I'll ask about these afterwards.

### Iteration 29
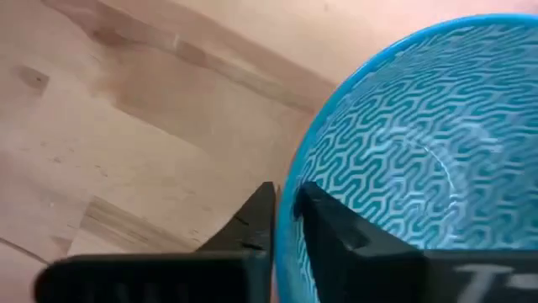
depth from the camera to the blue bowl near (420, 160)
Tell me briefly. 12.1 cm.
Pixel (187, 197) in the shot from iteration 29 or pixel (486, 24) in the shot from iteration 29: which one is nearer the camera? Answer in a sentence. Pixel (486, 24) in the shot from iteration 29 is closer to the camera.

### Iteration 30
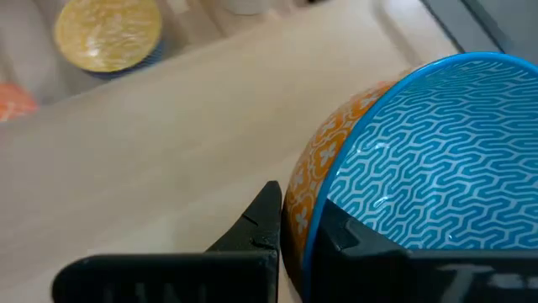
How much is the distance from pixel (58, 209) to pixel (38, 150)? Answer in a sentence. The distance is about 4.3 cm.
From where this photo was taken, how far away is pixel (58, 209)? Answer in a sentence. Pixel (58, 209) sits about 17.5 cm away.
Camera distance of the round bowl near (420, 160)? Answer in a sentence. The camera is 12.7 cm from the round bowl near (420, 160).
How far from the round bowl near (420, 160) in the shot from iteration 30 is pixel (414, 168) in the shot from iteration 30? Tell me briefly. Close to 0.5 cm.
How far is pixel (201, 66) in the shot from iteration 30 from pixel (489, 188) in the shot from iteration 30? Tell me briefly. roughly 19.3 cm
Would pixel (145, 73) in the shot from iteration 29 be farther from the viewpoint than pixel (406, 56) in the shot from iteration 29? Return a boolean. True
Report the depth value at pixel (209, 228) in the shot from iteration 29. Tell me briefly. Roughly 13.8 cm from the viewpoint.
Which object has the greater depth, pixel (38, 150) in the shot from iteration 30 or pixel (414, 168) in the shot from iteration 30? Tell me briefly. Looks like pixel (38, 150) in the shot from iteration 30.
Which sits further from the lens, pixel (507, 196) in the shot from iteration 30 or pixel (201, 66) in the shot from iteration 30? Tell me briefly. Farther: pixel (201, 66) in the shot from iteration 30
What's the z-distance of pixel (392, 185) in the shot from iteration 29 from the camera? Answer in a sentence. I'd say 12.1 cm.
